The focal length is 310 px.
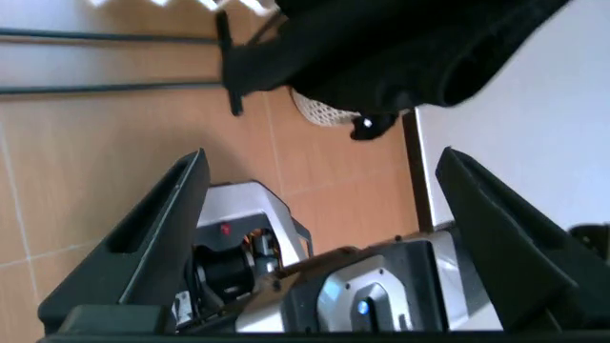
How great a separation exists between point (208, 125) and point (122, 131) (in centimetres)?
29.4

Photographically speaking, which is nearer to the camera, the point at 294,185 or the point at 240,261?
the point at 240,261

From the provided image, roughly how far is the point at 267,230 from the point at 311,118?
57.8 cm

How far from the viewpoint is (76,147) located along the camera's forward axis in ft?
3.224

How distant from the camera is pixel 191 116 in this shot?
117.6 cm

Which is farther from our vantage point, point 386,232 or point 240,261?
point 386,232

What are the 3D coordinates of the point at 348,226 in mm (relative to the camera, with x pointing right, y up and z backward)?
(235, -282, -1568)

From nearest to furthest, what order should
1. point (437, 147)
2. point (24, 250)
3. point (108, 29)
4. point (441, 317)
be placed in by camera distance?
point (441, 317), point (24, 250), point (108, 29), point (437, 147)

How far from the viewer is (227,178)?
48.84 inches

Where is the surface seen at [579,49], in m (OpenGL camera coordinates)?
(1.011, 0.439, -1.135)

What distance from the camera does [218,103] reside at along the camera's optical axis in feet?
4.050

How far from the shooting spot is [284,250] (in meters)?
1.068

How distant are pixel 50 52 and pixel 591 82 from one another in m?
1.825

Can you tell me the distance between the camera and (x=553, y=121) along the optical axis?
1239mm

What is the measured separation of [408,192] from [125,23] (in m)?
1.573

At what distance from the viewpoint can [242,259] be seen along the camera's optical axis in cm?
104.0

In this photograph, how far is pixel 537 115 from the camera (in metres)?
1.279

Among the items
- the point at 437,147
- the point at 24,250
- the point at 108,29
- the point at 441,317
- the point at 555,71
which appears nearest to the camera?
the point at 441,317

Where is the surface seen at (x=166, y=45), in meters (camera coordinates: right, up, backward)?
(-0.491, 0.453, -1.135)

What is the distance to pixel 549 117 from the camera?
49.09 inches

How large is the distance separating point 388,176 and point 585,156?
822 mm

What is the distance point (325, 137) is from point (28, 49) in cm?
111.3

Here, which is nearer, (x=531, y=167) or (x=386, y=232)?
(x=531, y=167)
